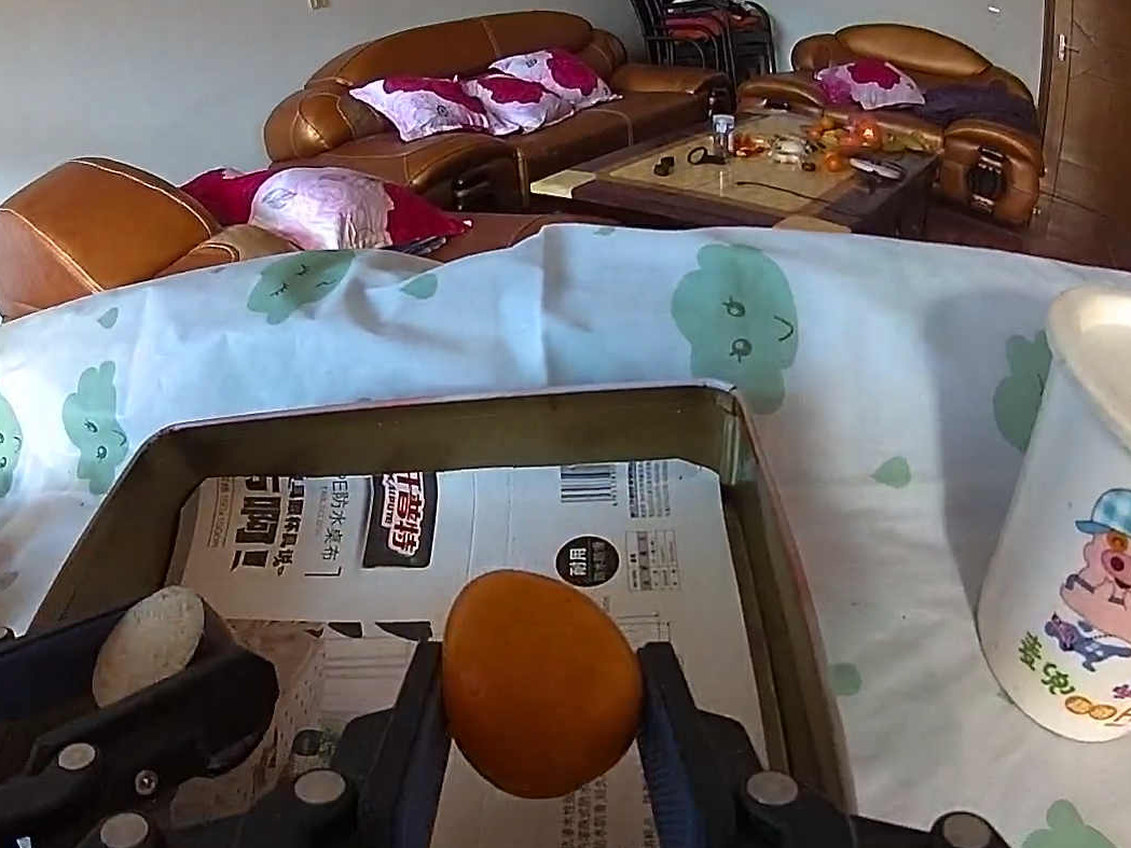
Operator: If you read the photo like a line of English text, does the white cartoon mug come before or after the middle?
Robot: after
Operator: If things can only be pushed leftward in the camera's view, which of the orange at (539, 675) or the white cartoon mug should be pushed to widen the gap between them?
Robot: the orange
